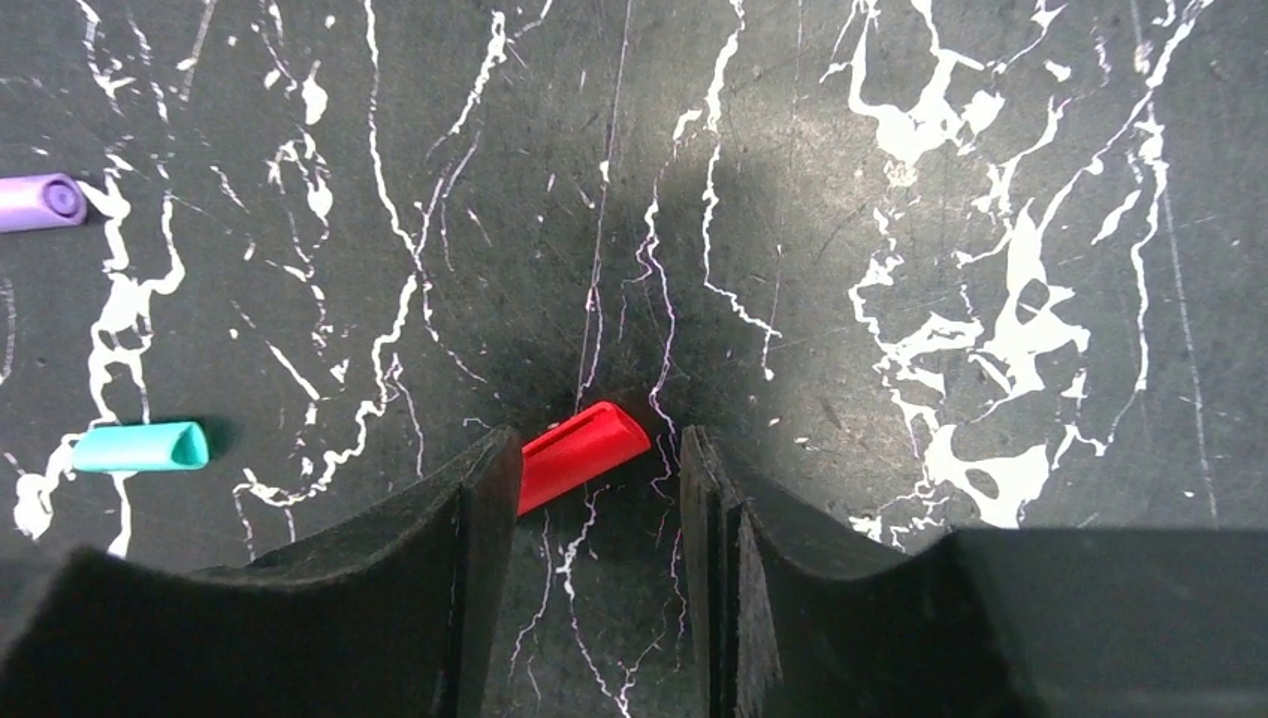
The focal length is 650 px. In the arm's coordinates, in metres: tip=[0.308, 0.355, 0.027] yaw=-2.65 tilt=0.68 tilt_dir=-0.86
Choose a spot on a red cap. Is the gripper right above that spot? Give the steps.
Red cap: at (576, 452)
Spot straight below the gripper: (599, 439)
Offset right in the image ≈ -0.005 m
Offset up in the image ≈ -0.004 m
Image right, in the arm's axes = (cos(yaw), sin(yaw)) = (cos(-2.65), sin(-2.65)) = (-0.882, -0.472)
Image up, in the arm's axes = (-sin(yaw), cos(yaw)) = (0.472, -0.882)
Move = offset right × image right + offset up × image up = -0.005 × (-0.882, -0.472) + (-0.004) × (0.472, -0.882) = (0.003, 0.006) m
Target = tip + move = (0.308, 0.355) + (0.003, 0.006) = (0.311, 0.361) m
Distance to move = √(0.003² + 0.006²) = 0.007 m
Lined up (within 0.02 m)? 0.007 < 0.02, so yes
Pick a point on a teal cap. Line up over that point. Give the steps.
Teal cap: at (141, 446)
Spot straight below the gripper: (599, 439)
Offset right in the image ≈ -0.120 m
Offset up in the image ≈ -0.007 m
Image right, in the arm's axes = (cos(yaw), sin(yaw)) = (cos(-2.65), sin(-2.65)) = (-0.882, -0.472)
Image up, in the arm's axes = (-sin(yaw), cos(yaw)) = (0.472, -0.882)
Move = offset right × image right + offset up × image up = -0.120 × (-0.882, -0.472) + (-0.007) × (0.472, -0.882) = (0.103, 0.063) m
Target = tip + move = (0.308, 0.355) + (0.103, 0.063) = (0.411, 0.418) m
Distance to move = √(0.103² + 0.063²) = 0.121 m
Lined up before moving (within 0.02 m)? 0.121 ≥ 0.02, so no
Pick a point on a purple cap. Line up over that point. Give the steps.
Purple cap: at (36, 201)
Spot straight below the gripper: (599, 439)
Offset right in the image ≈ -0.135 m
Offset up in the image ≈ 0.054 m
Image right, in the arm's axes = (cos(yaw), sin(yaw)) = (cos(-2.65), sin(-2.65)) = (-0.882, -0.472)
Image up, in the arm's axes = (-sin(yaw), cos(yaw)) = (0.472, -0.882)
Move = offset right × image right + offset up × image up = -0.135 × (-0.882, -0.472) + 0.054 × (0.472, -0.882) = (0.145, 0.016) m
Target = tip + move = (0.308, 0.355) + (0.145, 0.016) = (0.453, 0.371) m
Distance to move = √(0.145² + 0.016²) = 0.146 m
Lined up before moving (within 0.02 m)? 0.146 ≥ 0.02, so no
